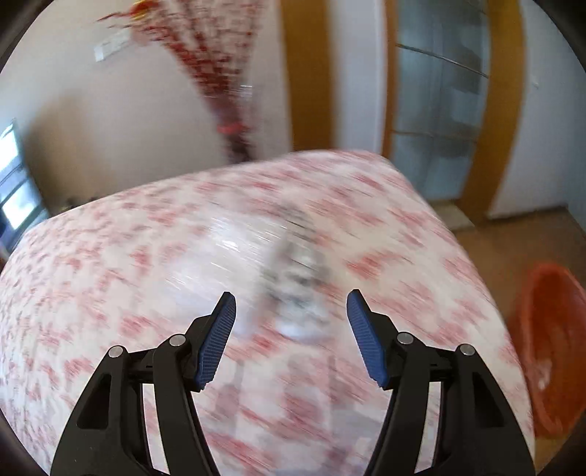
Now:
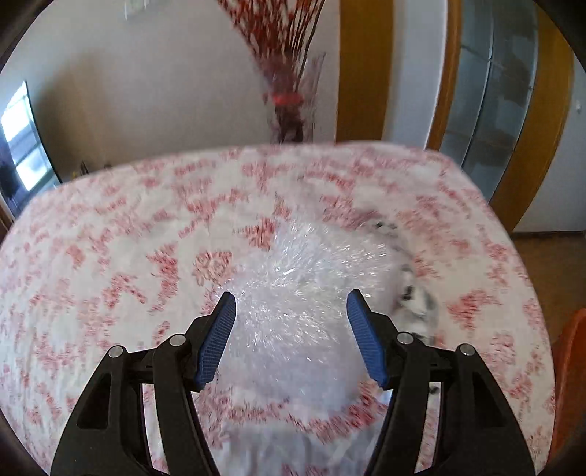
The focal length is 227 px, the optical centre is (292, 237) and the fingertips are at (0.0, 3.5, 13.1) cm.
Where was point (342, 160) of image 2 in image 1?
[275, 170]
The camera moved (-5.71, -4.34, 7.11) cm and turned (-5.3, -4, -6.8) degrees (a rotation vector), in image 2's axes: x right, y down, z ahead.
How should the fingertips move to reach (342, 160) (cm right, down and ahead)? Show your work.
Same point in image 1: (275, 170)
Lens distortion: too large to triangulate
Depth by eye ≈ 28.9 cm
Right of the camera ≈ 6.9 cm
Down from the camera ≈ -10.4 cm
From the fingertips = (right, down, depth) - fingertips = (6.9, -10.4, 28.9) - (0.0, 3.5, 13.1) = (6.9, -13.9, 15.8) cm
Is that point where the fingertips would close? no
